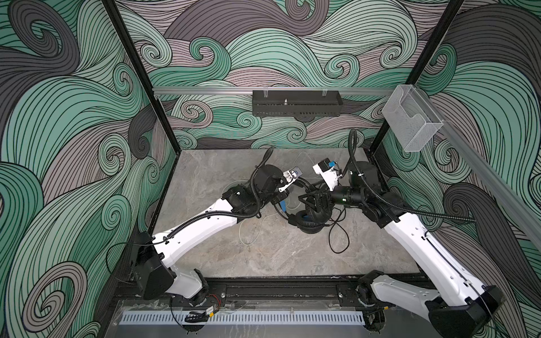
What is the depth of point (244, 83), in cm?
98.2
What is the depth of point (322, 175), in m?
0.612
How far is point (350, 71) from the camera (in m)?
0.936
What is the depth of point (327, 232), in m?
0.910
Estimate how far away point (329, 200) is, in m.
0.604
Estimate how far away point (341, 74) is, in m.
0.945
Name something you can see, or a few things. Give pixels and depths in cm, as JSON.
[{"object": "aluminium horizontal rail", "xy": [354, 89], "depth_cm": 98.1}]
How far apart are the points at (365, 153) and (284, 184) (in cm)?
80.1
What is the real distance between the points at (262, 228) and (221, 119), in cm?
62.0
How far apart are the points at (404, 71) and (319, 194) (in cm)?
77.6
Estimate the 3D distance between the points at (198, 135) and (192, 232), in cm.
86.3
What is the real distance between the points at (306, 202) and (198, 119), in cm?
79.4
